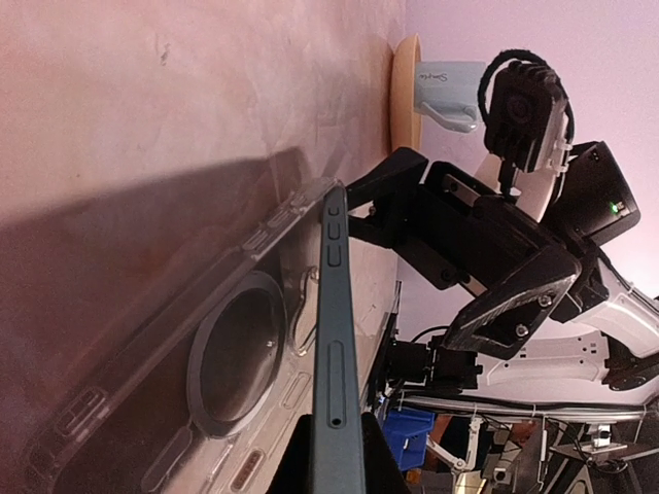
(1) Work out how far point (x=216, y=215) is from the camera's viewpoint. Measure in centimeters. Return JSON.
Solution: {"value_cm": 10}
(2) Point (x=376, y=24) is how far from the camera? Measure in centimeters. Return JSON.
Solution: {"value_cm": 29}
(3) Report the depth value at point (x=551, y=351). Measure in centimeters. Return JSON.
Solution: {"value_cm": 44}
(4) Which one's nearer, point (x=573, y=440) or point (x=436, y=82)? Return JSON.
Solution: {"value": "point (x=436, y=82)"}
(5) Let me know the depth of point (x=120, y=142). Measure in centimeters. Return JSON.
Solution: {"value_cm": 6}
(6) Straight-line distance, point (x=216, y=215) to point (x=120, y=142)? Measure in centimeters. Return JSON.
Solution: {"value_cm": 4}
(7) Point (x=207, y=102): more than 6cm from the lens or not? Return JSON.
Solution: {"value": true}
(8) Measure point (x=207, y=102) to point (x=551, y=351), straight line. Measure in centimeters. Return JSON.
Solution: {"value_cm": 52}
